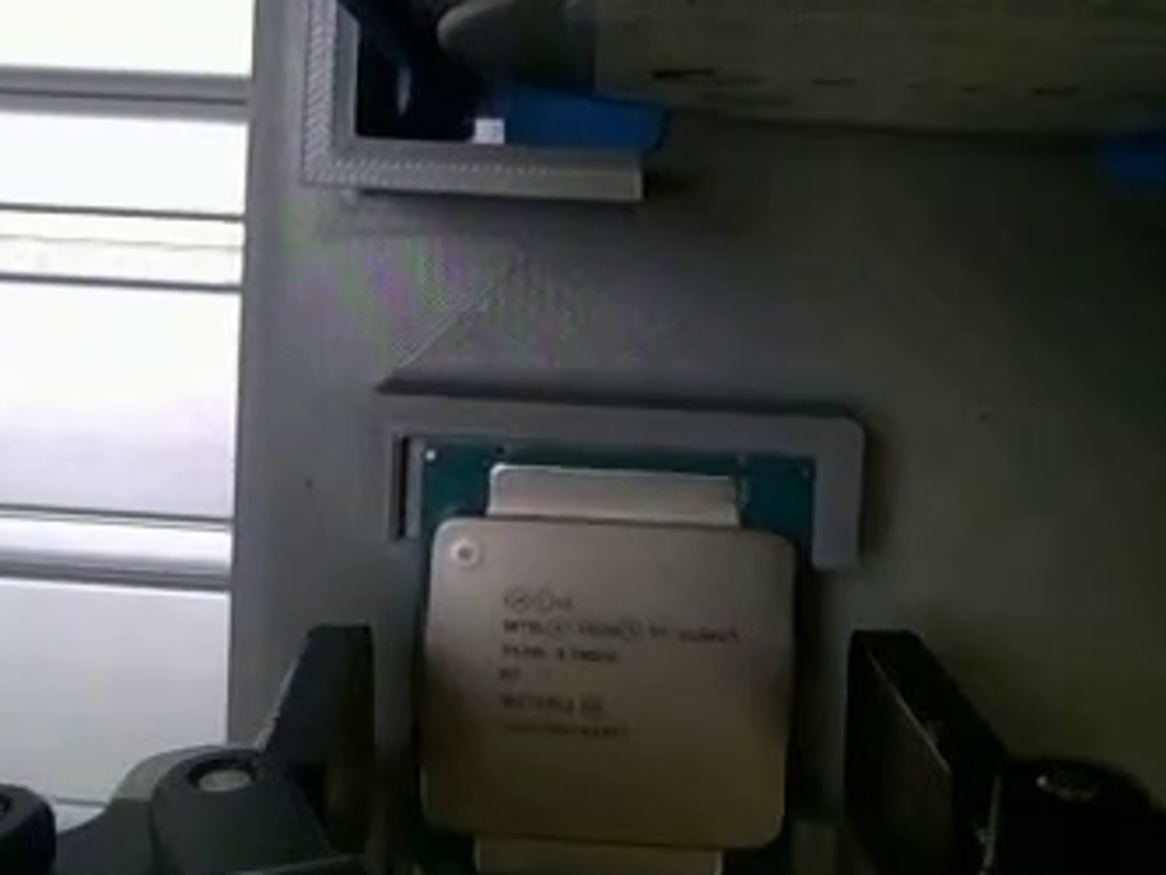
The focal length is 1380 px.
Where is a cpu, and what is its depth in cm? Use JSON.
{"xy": [611, 694], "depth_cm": 15.2}
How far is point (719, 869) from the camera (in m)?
0.155
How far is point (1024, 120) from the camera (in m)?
0.141
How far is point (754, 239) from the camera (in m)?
0.164
